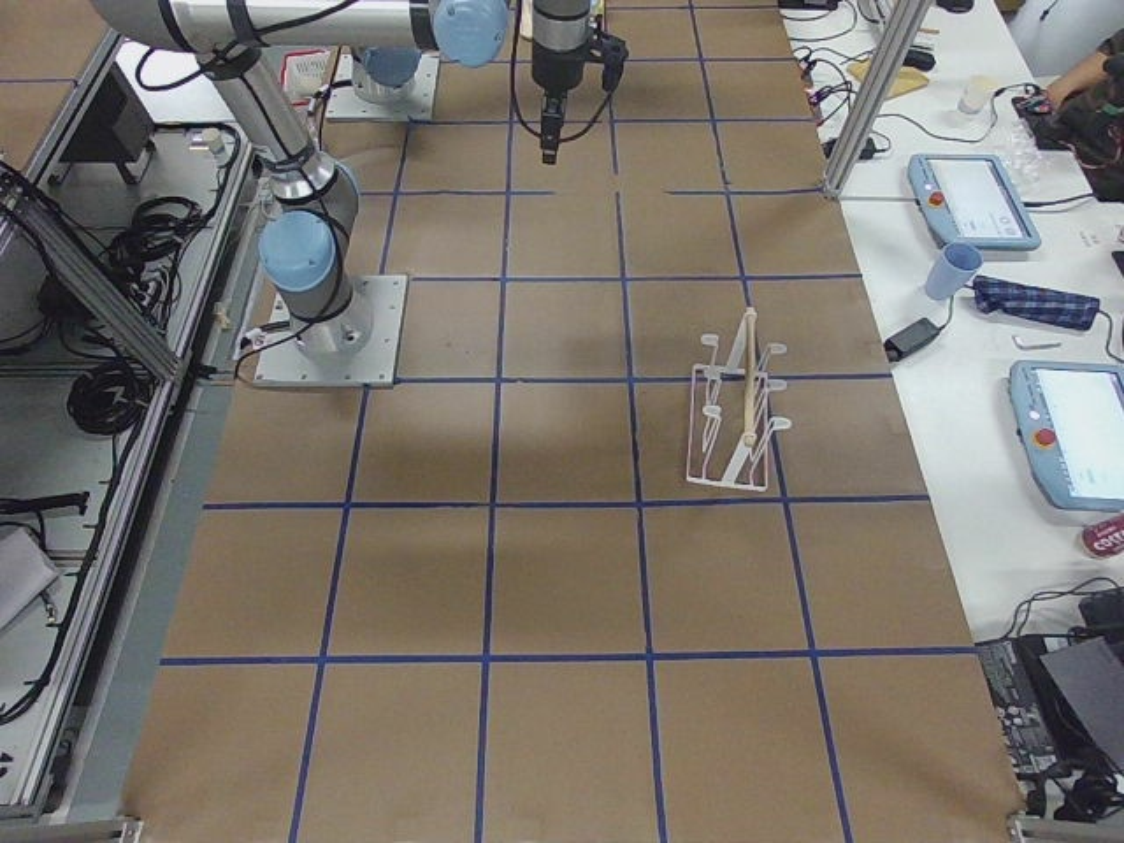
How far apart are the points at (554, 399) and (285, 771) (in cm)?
68.4
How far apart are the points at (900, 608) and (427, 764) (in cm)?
72.0
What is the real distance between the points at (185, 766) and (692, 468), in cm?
85.0
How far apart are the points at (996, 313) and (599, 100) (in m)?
1.00
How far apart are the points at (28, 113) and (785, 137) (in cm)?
176.0
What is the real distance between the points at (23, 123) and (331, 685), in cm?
150.5
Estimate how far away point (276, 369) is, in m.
1.18
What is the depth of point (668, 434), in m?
1.12
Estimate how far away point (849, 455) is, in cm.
109.7
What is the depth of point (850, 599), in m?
0.98
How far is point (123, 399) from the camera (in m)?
1.88
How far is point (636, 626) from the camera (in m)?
0.97
